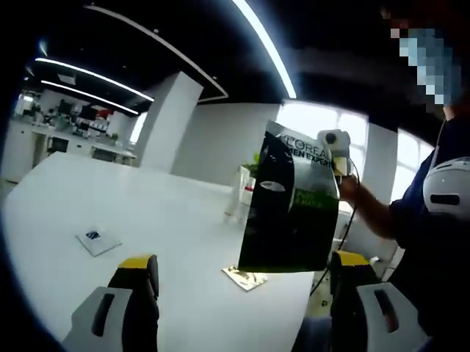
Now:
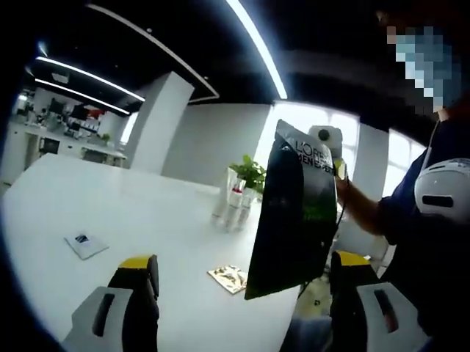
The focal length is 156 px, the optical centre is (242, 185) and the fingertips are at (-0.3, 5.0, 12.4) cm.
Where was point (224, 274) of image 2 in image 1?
[237, 271]
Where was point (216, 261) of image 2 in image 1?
[229, 259]
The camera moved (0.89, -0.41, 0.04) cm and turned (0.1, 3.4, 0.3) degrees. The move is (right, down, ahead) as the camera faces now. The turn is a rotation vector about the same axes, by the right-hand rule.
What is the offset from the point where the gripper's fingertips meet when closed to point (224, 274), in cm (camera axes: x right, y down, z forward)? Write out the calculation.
Match in image 1: (237, 271)
Lens distortion: too large to triangulate
Depth ≈ 23.1 cm
Right of the camera ≈ -3.0 cm
Down from the camera ≈ 15.1 cm
From the fingertips = (right, down, depth) − fingertips = (-3.0, 15.1, 23.1) − (-0.3, 5.0, 12.4) = (-2.7, 10.1, 10.7) cm
Between the fingers? no
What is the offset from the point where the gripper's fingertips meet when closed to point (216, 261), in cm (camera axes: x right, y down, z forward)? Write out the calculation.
Match in image 1: (229, 259)
Lens distortion: small
Without the rotation = (229, 259) rotated by (-0.1, -3.4, -0.3) degrees = (220, 260)
Disparity in x = 220 − 216 = 4 px, too small to triangulate
Depth ≈ 27.0 cm
Right of the camera ≈ -5.0 cm
Down from the camera ≈ 14.6 cm
From the fingertips = (right, down, depth) − fingertips = (-5.0, 14.6, 27.0) − (-0.3, 5.0, 12.4) = (-4.7, 9.6, 14.6) cm
Between the fingers? no
